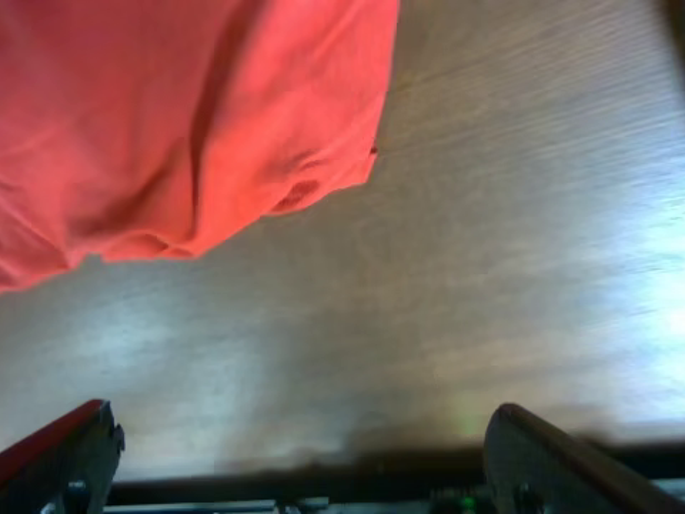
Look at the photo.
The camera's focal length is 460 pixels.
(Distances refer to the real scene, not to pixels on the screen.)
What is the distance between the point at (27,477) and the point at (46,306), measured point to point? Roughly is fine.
34 cm
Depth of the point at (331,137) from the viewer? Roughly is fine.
21 cm
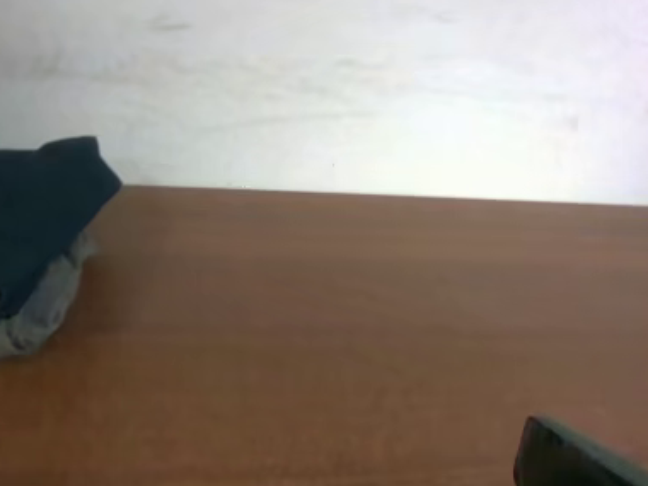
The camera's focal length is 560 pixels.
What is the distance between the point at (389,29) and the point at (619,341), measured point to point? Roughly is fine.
35 cm
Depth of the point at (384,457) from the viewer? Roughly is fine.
31 cm
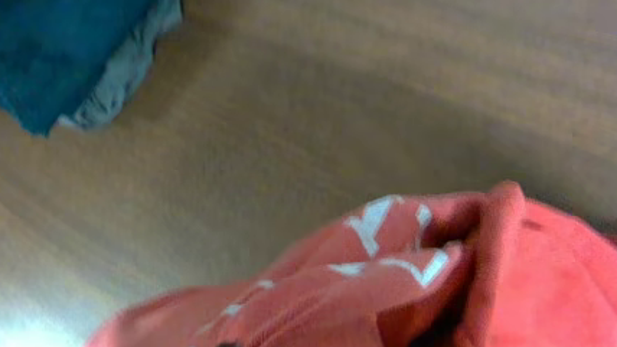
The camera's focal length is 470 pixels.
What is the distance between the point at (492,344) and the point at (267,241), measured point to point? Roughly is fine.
18 cm
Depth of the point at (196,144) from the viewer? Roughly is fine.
42 cm
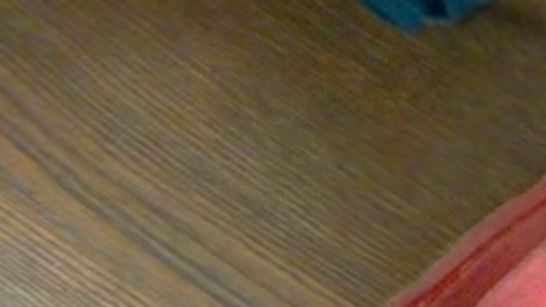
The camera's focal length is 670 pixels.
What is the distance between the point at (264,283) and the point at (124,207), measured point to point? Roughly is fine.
5 cm
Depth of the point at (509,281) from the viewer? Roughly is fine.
19 cm
